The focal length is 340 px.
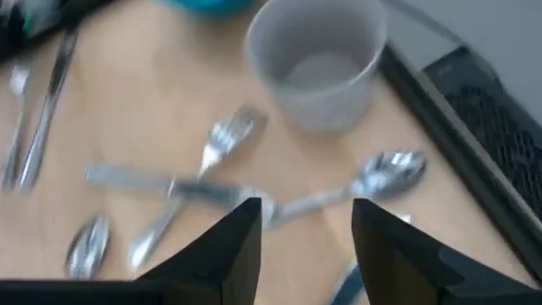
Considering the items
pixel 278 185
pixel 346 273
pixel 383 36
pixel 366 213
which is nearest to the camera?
pixel 366 213

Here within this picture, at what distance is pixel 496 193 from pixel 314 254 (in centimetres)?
15.0

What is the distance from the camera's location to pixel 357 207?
10.3 cm

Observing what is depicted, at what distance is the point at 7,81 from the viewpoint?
0.451 metres

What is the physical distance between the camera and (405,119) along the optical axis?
30.7 centimetres

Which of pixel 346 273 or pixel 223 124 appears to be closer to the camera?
pixel 346 273

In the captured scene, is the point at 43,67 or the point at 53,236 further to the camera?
the point at 43,67

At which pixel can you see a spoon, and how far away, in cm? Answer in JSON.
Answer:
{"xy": [386, 175], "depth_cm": 27.9}

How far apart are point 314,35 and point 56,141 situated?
31.8 cm

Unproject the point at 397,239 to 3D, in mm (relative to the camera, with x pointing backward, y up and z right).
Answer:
(-77, -20, 29)

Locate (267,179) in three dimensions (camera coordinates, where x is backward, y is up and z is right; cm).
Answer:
(-32.1, -2.6, -0.3)

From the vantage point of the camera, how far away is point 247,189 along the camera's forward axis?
12.71 inches

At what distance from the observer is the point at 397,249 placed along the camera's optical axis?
7.5 cm

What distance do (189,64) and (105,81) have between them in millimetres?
108

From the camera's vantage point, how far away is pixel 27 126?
1.365ft

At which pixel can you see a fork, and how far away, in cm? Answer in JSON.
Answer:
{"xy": [224, 134], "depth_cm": 32.6}

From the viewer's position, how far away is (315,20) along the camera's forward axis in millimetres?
282

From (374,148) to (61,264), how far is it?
327mm

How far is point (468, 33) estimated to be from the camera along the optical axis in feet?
4.089
